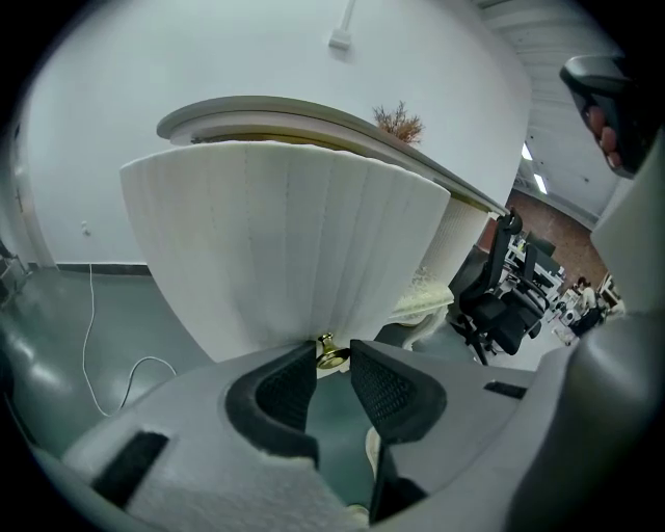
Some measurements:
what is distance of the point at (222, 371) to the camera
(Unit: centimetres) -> It's about 6.0 cm away.
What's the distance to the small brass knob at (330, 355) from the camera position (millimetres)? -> 101 mm.
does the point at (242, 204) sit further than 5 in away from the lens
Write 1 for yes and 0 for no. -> 0
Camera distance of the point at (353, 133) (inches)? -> Around 7.0 in.
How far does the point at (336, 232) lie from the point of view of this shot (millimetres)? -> Roughly 80 mm.
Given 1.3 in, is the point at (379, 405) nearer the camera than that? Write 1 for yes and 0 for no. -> 0
